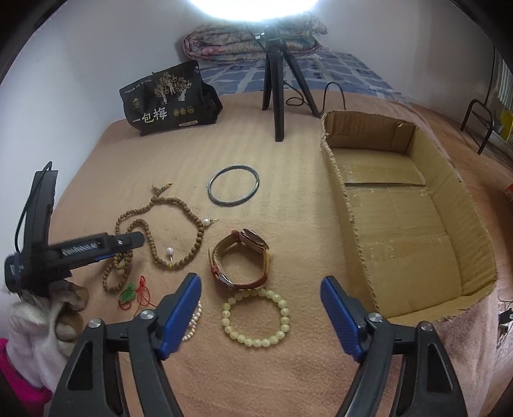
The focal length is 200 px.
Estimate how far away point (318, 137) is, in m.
0.30
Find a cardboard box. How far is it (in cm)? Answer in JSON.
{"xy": [417, 245], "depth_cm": 16.8}
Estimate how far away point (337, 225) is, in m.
0.20
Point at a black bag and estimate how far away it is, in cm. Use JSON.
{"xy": [173, 97], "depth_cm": 32.5}
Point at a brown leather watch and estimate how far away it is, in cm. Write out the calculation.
Position in the image: (246, 236)
Opposite edges: (209, 261), (269, 256)
Span in the image = sqrt((269 - 209)**2 + (261 - 256)**2) = 60 px
Actual span ~ 5.8 cm
Distance from the camera = focal length * actual span / span in the image = 200 * 5.8 / 60 = 19.3 cm
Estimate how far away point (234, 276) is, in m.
0.19
